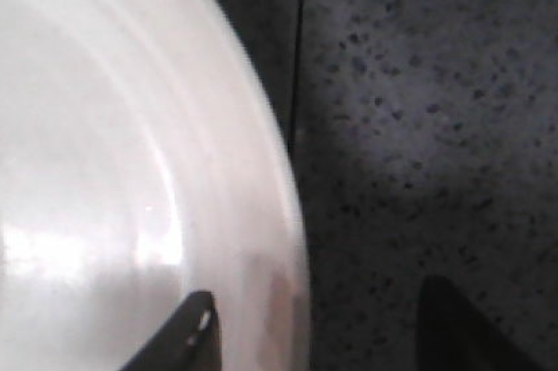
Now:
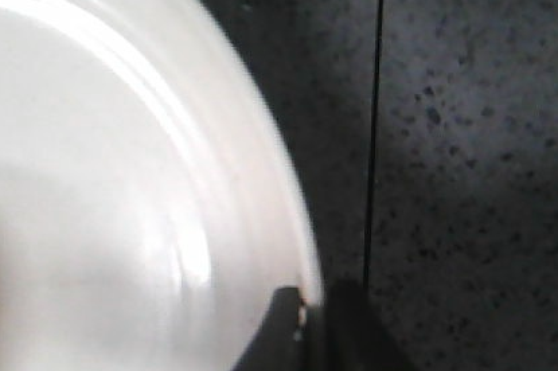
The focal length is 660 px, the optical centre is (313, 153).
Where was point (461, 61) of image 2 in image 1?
[387, 6]
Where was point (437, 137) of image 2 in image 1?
[361, 87]
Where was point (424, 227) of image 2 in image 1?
[346, 183]
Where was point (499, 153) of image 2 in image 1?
[425, 105]
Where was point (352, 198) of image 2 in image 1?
hidden
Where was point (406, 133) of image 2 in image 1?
[329, 83]
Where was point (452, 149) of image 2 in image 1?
[376, 100]
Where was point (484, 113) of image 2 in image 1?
[410, 62]
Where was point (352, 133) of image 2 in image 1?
[272, 82]
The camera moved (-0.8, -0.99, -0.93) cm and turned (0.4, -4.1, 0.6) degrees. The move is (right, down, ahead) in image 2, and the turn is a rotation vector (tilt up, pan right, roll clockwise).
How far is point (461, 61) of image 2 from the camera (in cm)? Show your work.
Match in image 1: (387, 6)
Lens distortion: small
With the camera's turn undone = (387, 6) rotated by (-0.4, 4.1, -0.6) degrees = (434, 8)
Disparity in y = 8 − 61 = -53 px
Pixels from centre = 8 − 153 = -145 px
Depth = (focal length × move down − pixels from centre × move ahead) ÷ disparity = (660 × (-0.99) − (-145) × (-0.93)) ÷ (-53) = (-653.4 − 134.85) ÷ (-53) = -788.25 ÷ (-53) = 14.9 cm
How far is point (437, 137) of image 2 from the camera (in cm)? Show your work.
Match in image 1: (361, 87)
Lens distortion: small
With the camera's turn undone = (361, 87) rotated by (-0.4, 4.1, -0.6) degrees = (408, 90)
Disparity in y = 90 − 137 = -47 px
Pixels from centre = 90 − 153 = -63 px
Depth = (focal length × move down − pixels from centre × move ahead) ÷ disparity = (660 × (-0.99) − (-63) × (-0.93)) ÷ (-47) = (-653.4 − 58.59) ÷ (-47) = -711.99 ÷ (-47) = 15.1 cm
